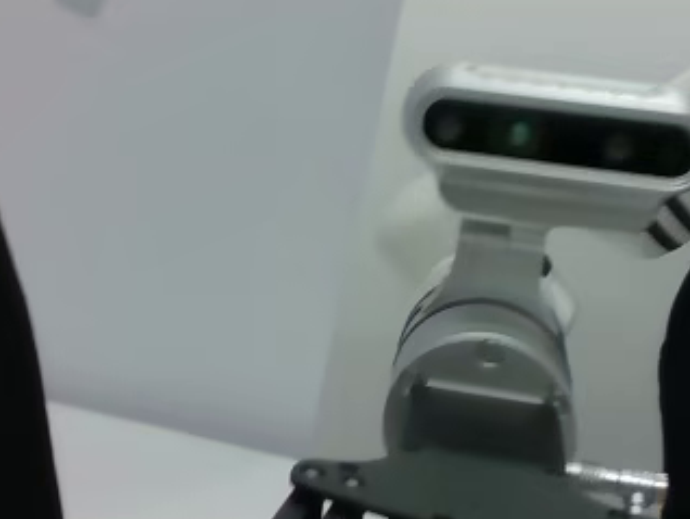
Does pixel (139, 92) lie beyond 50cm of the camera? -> yes
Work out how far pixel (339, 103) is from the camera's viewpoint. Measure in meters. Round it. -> Around 0.85m.
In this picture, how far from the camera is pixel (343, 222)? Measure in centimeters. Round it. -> 86cm from the camera.
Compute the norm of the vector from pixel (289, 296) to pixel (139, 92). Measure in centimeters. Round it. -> Straight line: 17cm.
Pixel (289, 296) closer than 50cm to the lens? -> no
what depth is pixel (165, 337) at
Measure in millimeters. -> Pixel (165, 337) sits about 872mm away.
